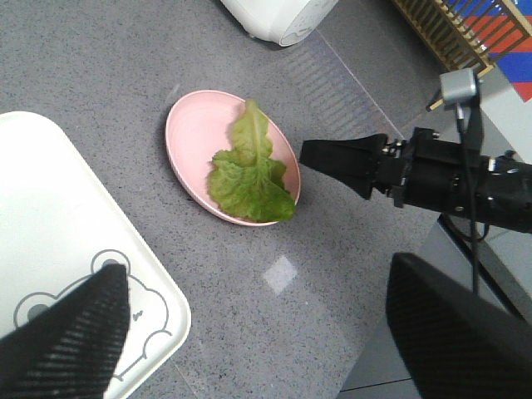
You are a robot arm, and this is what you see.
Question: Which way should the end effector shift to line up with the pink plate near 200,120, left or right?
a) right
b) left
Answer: b

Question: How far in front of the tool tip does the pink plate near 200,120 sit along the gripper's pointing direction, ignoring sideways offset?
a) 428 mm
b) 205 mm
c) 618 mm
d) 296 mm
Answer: a

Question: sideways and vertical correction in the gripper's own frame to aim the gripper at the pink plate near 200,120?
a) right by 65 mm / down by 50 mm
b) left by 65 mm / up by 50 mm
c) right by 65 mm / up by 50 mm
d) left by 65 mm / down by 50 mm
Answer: d

